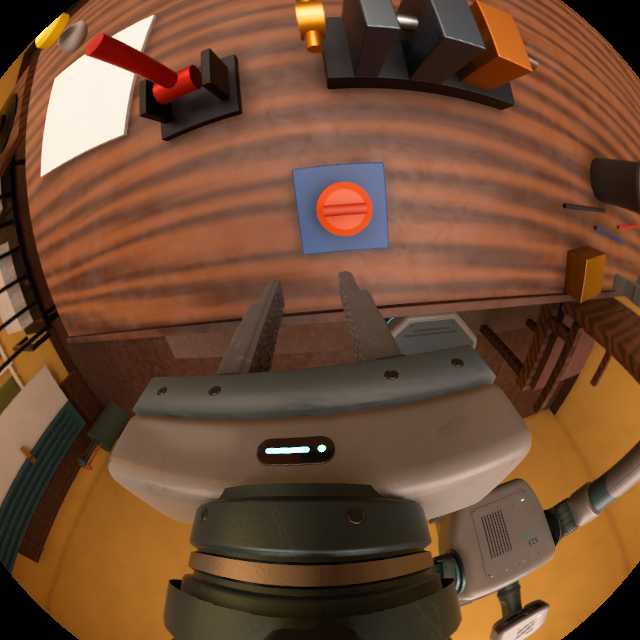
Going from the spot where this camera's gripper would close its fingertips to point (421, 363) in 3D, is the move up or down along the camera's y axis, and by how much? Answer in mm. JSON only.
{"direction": "down", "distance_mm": 41}

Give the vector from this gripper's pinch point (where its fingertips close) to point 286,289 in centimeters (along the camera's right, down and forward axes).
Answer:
(-4.0, -1.6, 13.3)

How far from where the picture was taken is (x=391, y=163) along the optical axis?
0.823 feet

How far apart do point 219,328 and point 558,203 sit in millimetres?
629

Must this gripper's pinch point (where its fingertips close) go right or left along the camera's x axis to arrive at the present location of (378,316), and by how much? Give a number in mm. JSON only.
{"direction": "right", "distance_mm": 39}

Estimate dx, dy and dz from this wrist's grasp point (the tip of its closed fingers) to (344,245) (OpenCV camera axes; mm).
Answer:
(38, -66, 83)

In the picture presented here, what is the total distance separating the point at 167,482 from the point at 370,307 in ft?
0.412

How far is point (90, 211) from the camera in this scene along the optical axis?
10.45 inches

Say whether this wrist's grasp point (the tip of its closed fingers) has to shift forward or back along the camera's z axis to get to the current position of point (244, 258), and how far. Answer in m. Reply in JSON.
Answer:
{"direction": "forward", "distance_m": 0.112}

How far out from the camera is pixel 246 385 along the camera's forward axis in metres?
0.076

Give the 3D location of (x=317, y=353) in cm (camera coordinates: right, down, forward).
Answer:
(-1.4, 19.0, 135.9)

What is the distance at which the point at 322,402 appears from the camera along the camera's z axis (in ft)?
0.217

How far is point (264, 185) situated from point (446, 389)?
0.302m

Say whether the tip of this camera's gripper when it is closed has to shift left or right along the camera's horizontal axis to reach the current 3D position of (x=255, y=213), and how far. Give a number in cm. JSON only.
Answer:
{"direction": "left", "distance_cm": 7.7}

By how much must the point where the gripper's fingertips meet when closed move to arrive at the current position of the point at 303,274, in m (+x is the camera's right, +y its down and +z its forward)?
(-0.015, -0.036, 0.122)

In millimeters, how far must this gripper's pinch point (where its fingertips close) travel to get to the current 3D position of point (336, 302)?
145

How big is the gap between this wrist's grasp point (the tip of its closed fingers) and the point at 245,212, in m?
0.167

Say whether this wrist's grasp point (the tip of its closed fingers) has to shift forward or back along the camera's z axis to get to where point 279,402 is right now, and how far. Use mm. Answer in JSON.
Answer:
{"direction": "back", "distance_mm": 139}

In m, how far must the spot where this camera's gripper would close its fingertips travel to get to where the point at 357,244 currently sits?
0.119

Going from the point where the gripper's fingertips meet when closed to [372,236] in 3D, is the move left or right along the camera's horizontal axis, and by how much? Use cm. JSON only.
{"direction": "right", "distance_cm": 7.3}
